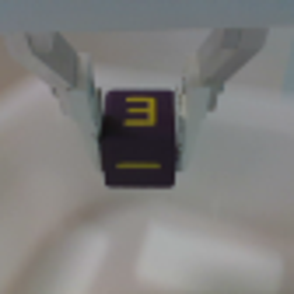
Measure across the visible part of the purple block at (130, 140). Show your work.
Real size ≈ 3.2 cm
Edges: (103, 140), (173, 140)
Apparent size = 173 - 103 = 70 px
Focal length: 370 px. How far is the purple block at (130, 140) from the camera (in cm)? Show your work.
Distance = focal length × real size / apparent size = 370 × 3.2 / 70 = 16.9 cm
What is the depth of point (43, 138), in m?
0.245
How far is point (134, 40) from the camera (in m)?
0.306
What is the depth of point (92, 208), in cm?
25.7
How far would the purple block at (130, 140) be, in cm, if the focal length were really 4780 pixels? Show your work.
Distance = focal length × real size / apparent size = 4780 × 3.2 / 70 = 218.5 cm
